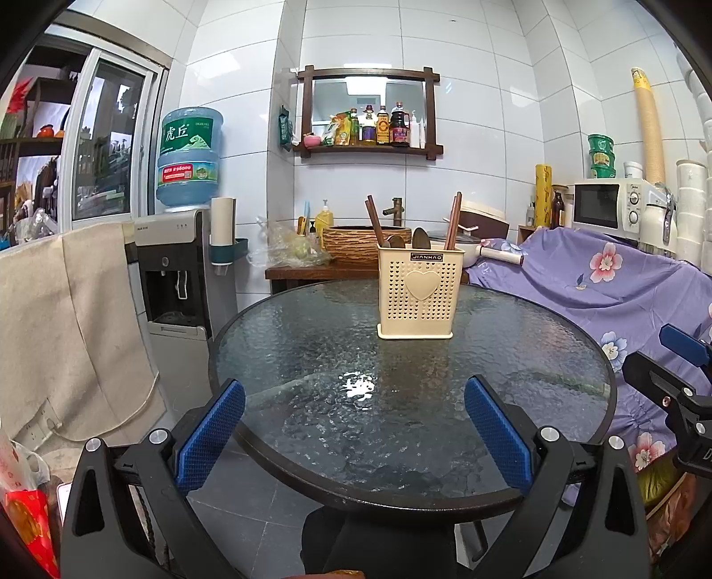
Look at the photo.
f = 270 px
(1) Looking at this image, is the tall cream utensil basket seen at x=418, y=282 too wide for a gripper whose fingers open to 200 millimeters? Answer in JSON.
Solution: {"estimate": false}
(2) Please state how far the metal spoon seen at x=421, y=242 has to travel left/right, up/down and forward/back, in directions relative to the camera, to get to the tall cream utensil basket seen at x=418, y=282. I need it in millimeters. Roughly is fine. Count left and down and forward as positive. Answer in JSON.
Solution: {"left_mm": 14, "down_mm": 74, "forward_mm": -32}
